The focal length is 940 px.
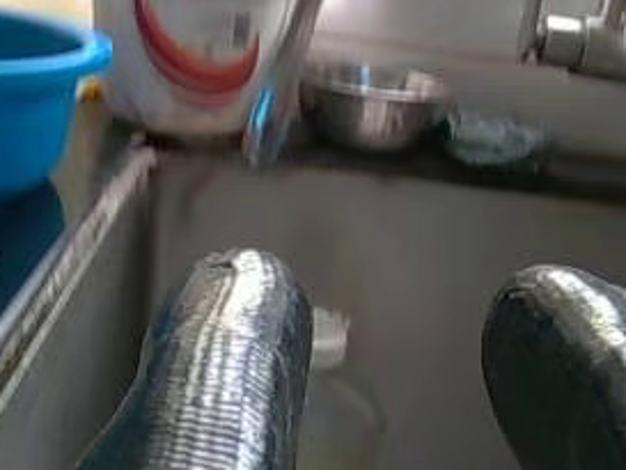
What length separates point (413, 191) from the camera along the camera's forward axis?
0.466 metres

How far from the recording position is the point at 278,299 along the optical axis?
8.9 cm

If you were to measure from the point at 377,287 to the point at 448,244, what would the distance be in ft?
0.142

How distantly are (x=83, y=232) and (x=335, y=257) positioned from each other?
176mm

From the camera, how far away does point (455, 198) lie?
1.536 ft

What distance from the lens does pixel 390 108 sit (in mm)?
464

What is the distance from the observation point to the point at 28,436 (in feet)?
0.861

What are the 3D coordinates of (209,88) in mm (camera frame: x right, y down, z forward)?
(-49, -70, 449)

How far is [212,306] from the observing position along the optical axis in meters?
0.083

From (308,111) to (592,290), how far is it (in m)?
0.391

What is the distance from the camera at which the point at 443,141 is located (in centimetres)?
47.8

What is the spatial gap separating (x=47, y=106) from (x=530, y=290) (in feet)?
0.863

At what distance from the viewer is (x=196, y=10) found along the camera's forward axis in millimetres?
440

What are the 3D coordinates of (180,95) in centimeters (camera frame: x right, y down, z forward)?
(-6.3, -6.6, 44.8)

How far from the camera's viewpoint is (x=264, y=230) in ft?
1.562

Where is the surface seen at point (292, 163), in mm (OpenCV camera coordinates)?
(-10, -35, 461)

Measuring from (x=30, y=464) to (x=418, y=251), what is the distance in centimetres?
25.7

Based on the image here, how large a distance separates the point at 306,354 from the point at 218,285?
12 mm

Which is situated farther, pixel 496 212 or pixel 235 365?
pixel 496 212

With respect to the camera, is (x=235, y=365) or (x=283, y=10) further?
(x=283, y=10)
